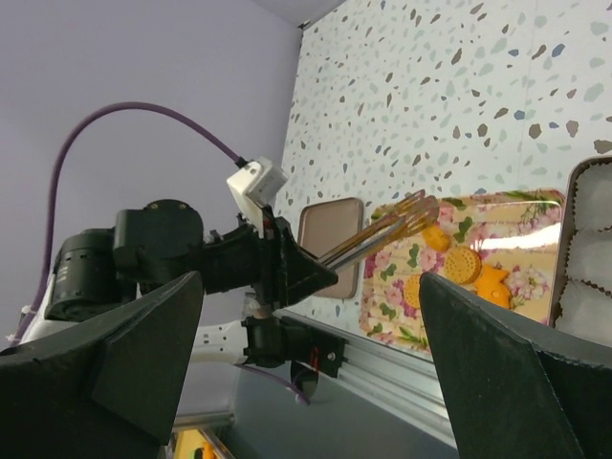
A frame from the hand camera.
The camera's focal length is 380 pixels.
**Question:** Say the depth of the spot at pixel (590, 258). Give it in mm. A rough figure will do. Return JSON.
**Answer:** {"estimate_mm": 365}

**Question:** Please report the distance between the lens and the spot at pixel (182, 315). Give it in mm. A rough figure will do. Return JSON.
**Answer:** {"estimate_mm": 126}

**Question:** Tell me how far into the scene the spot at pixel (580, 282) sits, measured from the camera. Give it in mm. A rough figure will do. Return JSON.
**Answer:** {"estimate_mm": 369}

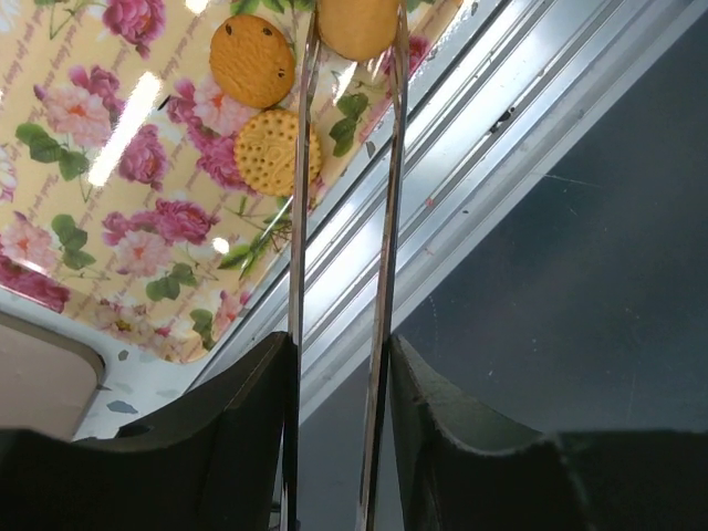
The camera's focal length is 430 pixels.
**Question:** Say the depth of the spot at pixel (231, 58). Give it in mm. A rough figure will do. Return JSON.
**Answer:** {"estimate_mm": 214}

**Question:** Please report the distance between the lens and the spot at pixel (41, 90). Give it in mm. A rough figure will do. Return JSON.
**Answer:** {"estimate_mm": 219}

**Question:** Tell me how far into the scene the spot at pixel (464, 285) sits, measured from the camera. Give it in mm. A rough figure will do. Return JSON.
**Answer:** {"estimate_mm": 300}

